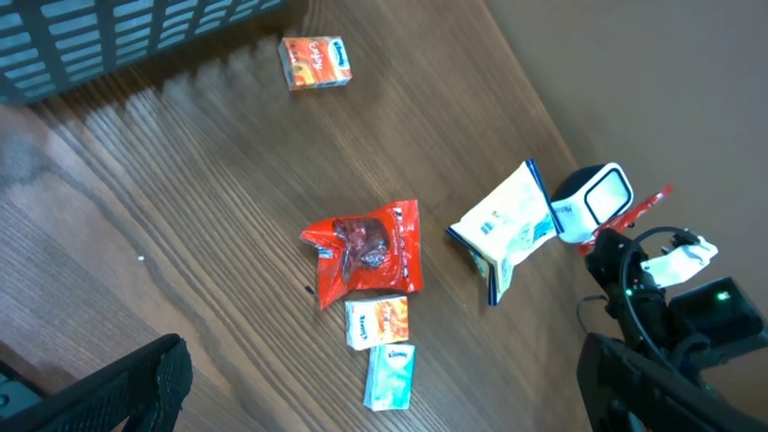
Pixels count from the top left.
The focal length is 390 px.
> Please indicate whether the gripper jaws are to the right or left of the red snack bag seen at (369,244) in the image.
right
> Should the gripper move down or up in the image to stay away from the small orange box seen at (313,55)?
down
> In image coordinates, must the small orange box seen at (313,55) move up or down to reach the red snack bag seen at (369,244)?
down
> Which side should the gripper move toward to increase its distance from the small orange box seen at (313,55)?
right
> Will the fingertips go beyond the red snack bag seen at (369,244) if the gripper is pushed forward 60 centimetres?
Yes
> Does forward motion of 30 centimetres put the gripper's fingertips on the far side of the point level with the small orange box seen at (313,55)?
No
